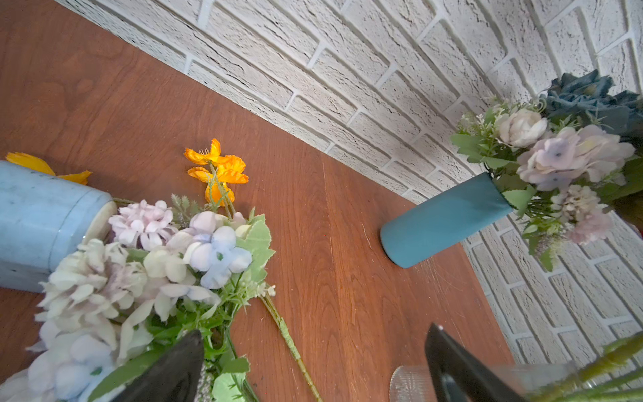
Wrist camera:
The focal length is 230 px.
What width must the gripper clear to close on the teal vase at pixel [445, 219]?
Close to 86 millimeters.
